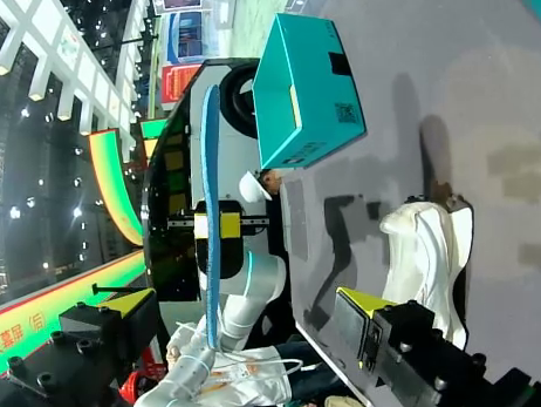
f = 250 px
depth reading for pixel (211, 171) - 0.21 m
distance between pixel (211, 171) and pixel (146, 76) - 8.40 m
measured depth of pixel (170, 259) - 2.62 m
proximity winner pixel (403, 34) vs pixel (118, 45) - pixel (403, 34)
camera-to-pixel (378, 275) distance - 0.45 m
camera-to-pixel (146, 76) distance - 6.50 m
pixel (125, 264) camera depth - 6.31 m
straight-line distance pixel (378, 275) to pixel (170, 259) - 2.60 m
